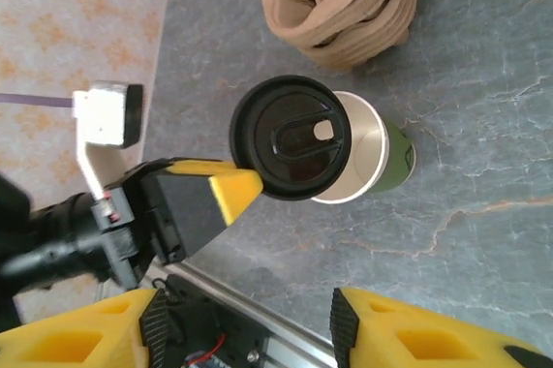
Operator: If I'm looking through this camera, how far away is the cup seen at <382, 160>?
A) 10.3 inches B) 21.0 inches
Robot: A) 10.3 inches
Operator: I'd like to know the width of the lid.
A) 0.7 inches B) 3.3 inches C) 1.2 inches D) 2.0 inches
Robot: B) 3.3 inches
